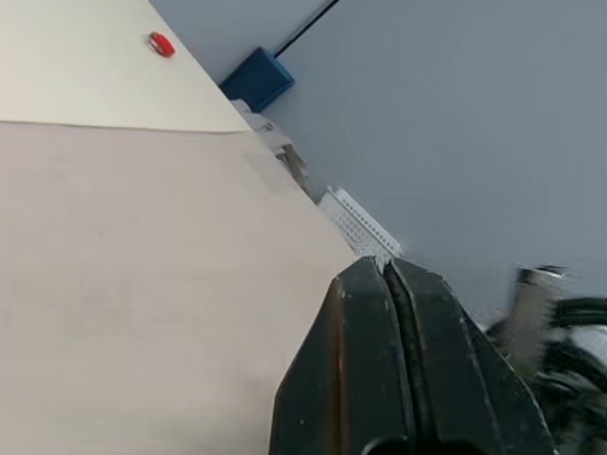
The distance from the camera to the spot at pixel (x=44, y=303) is 9.4 inches.
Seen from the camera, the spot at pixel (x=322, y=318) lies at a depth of 3.2 inches.
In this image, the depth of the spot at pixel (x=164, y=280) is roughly 12.7 inches.
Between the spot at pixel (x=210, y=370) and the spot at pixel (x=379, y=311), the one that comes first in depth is the spot at pixel (x=379, y=311).
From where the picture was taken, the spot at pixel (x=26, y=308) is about 9.0 inches away.
